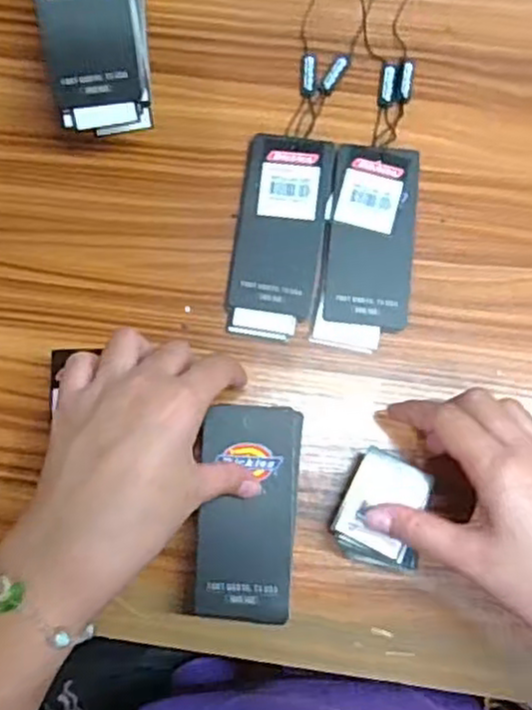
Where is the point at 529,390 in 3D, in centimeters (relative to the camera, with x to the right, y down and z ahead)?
(15.0, 2.0, 42.0)

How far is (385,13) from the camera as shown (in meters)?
0.459

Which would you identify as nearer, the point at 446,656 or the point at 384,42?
the point at 446,656

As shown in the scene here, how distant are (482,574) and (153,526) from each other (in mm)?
152

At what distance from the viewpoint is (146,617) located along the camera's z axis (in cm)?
39.6

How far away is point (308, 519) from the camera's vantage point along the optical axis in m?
0.407

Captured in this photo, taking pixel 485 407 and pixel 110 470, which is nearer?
pixel 110 470

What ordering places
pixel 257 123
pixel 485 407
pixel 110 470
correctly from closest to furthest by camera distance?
pixel 110 470 → pixel 485 407 → pixel 257 123

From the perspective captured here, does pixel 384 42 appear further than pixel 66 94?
Yes

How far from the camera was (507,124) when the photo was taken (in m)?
0.447

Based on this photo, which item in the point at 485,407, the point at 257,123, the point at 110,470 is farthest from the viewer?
the point at 257,123

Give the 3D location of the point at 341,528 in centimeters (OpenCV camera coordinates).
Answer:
(3.9, 9.1, 38.2)

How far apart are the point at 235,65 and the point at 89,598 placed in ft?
1.089

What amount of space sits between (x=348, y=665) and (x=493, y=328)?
8.17 inches

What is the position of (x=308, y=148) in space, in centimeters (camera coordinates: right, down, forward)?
(2.5, -12.5, 43.1)

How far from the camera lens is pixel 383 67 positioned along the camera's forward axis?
17.72 inches

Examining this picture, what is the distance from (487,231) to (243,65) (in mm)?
185

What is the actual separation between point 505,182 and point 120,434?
28.4 cm

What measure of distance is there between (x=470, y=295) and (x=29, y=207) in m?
0.272

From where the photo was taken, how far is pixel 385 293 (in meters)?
0.424

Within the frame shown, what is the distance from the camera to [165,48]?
17.89 inches

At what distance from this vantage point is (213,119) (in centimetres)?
44.6

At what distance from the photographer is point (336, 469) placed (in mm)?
411
